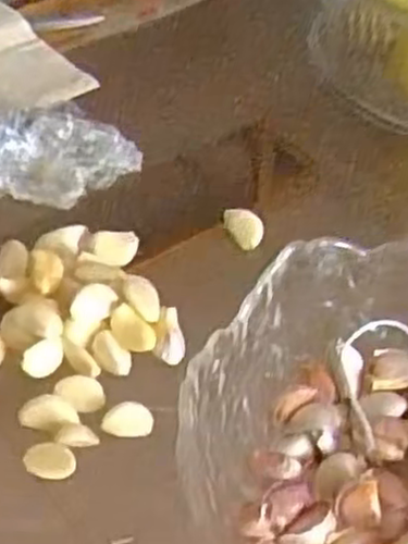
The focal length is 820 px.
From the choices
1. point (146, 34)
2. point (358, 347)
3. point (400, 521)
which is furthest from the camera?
point (146, 34)

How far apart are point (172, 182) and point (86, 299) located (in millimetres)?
517

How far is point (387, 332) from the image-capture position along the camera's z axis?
382mm

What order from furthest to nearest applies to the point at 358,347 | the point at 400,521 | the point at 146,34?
the point at 146,34 > the point at 358,347 > the point at 400,521

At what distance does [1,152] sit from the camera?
1.671 feet

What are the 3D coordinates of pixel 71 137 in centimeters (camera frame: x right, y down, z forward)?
(-8.4, -8.4, 52.1)

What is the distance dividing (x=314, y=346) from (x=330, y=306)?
0.02 meters

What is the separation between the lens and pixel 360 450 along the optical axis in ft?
1.13

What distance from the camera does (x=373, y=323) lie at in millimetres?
375

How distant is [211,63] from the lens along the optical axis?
810 millimetres

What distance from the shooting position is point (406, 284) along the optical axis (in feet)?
1.20

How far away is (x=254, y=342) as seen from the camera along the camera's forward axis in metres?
0.36

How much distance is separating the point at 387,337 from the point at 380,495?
0.08 m

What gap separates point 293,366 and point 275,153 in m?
0.57

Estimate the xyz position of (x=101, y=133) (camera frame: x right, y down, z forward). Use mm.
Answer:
(-65, -87, 524)

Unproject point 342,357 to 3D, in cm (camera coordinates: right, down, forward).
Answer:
(6.0, 3.8, 36.1)

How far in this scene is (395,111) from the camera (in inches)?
22.26

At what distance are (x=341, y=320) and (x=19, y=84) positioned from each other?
34.0 centimetres

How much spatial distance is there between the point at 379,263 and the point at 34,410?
0.17 meters

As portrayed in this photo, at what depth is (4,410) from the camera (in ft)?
3.00

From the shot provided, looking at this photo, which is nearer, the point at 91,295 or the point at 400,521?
the point at 400,521
